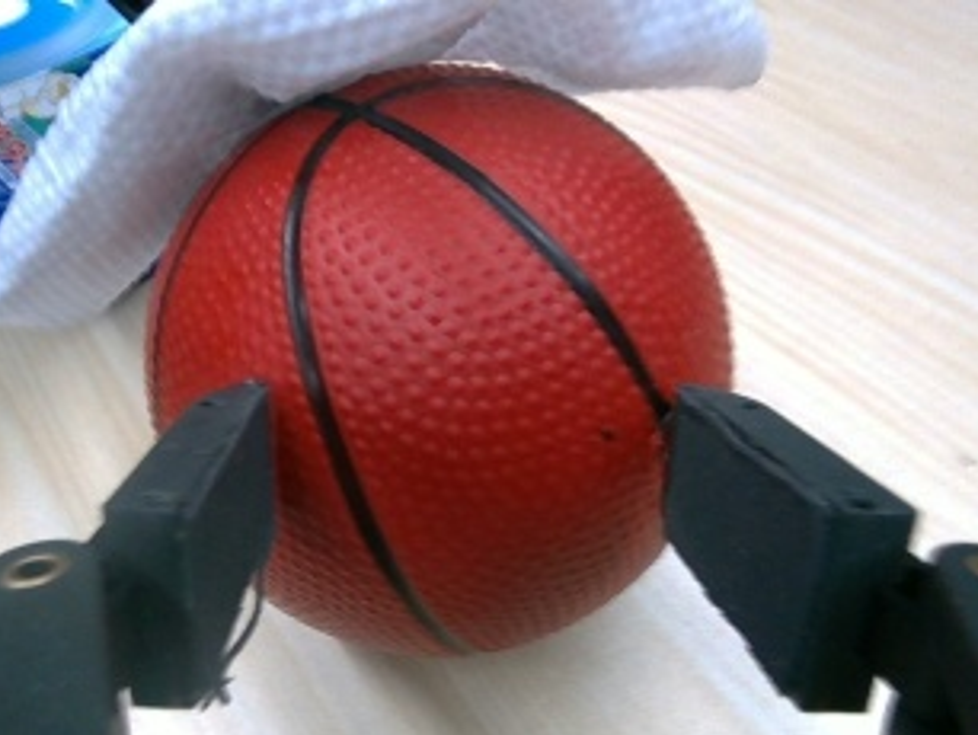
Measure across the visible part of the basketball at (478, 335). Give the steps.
True span ~ 7.6 cm
Endpoints: (279, 467), (682, 202)
Span in pixels = sqrt((682 - 279)**2 + (467 - 202)**2) = 482 px
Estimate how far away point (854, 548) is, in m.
0.065
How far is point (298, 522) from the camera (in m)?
0.098
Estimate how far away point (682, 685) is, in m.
0.174
